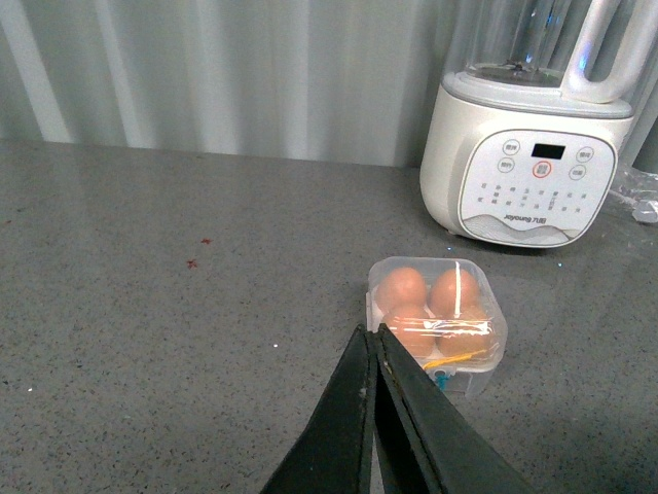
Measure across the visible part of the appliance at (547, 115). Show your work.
Actual size ≈ 19.3 cm
Edges: (440, 89), (625, 134)
Size in the image = √((625 - 440)² + (134 - 89)²) = 190 px
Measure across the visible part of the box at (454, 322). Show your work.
Actual size ≈ 11.8 cm
Edges: (380, 262), (500, 360)
Size in the image = √((500 - 380)² + (360 - 262)²) = 155 px
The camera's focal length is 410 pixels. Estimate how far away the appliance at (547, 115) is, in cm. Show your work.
Depth = focal length · actual size / size in the image = 410 · 19.3 / 190 = 41.6 cm
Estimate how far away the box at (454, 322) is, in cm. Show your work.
Depth = focal length · actual size / size in the image = 410 · 11.8 / 155 = 31.2 cm
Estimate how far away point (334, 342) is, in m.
0.352
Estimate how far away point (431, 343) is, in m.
0.292
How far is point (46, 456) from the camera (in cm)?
25.6
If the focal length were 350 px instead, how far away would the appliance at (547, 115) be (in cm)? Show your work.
Depth = focal length · actual size / size in the image = 350 · 19.3 / 190 = 35.6 cm
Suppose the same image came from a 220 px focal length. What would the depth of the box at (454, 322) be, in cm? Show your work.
Depth = focal length · actual size / size in the image = 220 · 11.8 / 155 = 16.7 cm
